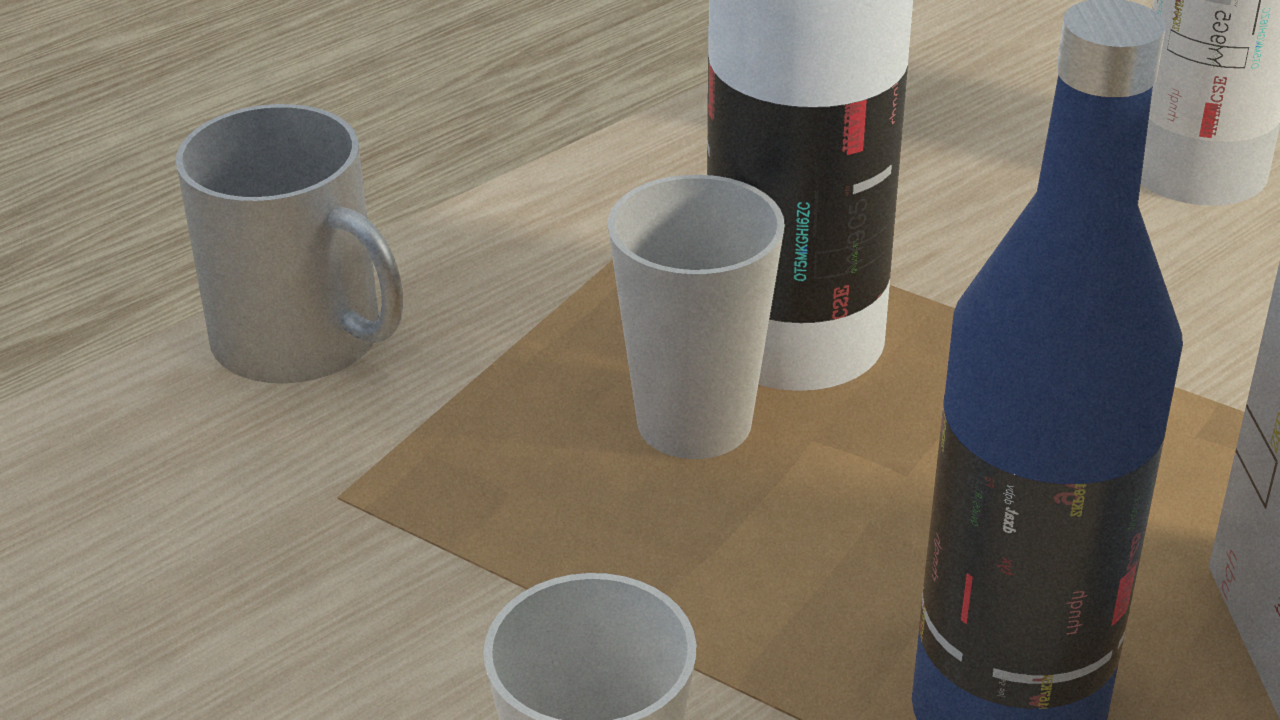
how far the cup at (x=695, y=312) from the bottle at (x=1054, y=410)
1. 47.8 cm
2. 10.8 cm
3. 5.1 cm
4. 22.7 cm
4
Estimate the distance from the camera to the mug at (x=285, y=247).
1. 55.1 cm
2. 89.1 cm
2
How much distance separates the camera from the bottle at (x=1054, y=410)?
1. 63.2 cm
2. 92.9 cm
1
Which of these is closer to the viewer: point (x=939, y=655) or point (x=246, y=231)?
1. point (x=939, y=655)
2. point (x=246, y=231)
1
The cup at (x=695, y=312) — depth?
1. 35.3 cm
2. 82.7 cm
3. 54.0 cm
2
